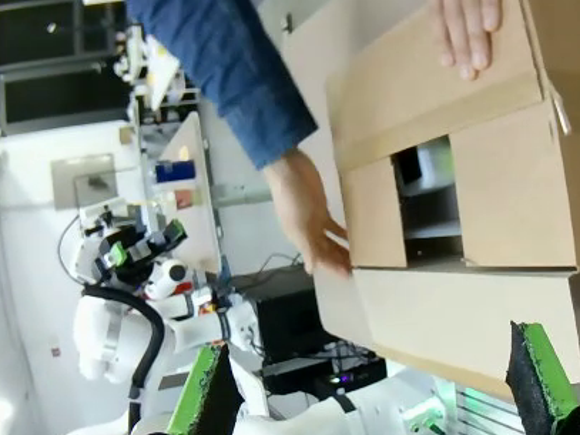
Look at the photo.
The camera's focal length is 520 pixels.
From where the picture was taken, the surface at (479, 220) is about 16.5 in away.
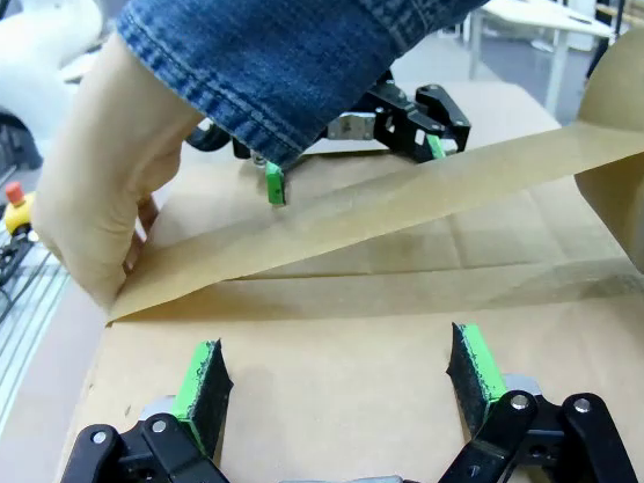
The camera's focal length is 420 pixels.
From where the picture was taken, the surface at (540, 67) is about 125.4 in away.
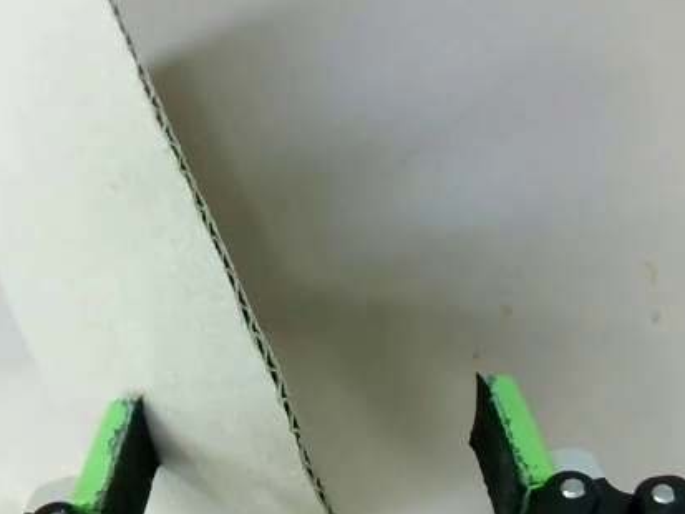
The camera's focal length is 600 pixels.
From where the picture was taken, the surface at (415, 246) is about 10.8 in away.
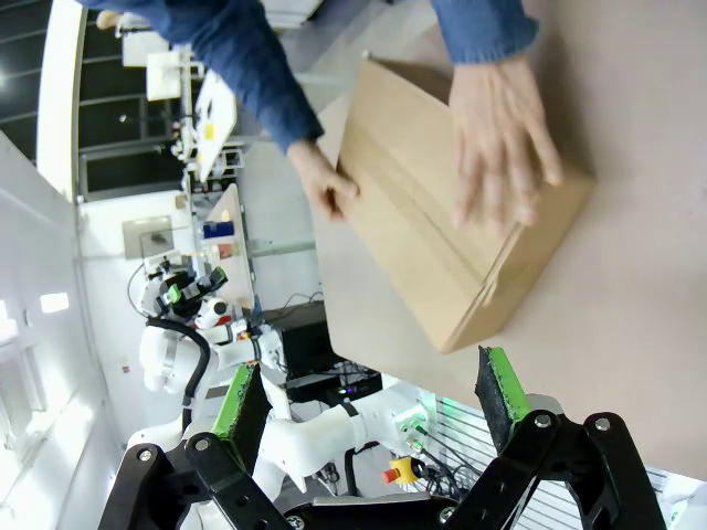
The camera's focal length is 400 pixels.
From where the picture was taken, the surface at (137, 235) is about 176.5 in away.
